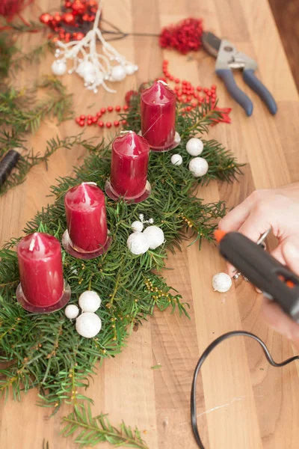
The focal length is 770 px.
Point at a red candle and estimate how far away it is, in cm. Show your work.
Location: (40, 269)
Edges: (37, 232), (45, 307)
Apparent size = √((45 − 37)² + (307 − 232)²) = 75 px
Physical size ≈ 8.6 cm
Distance from the camera = focal length × physical size ÷ apparent size = 770 × 8.6 ÷ 75 = 88.3 cm
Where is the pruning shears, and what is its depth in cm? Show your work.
Location: (237, 62)
Edges: (205, 31), (272, 114)
Apparent size = √((272 − 205)² + (114 − 31)²) = 107 px
Physical size ≈ 16.8 cm
Distance from the camera = focal length × physical size ÷ apparent size = 770 × 16.8 ÷ 107 = 120.9 cm
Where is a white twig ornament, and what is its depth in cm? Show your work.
Location: (93, 60)
Edges: (57, 48), (134, 72)
Apparent size = √((134 − 57)² + (72 − 48)²) = 81 px
Physical size ≈ 12.7 cm
Distance from the camera = focal length × physical size ÷ apparent size = 770 × 12.7 ÷ 81 = 120.7 cm
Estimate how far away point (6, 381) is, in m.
0.887
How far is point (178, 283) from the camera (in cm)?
98.9
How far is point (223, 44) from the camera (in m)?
1.244
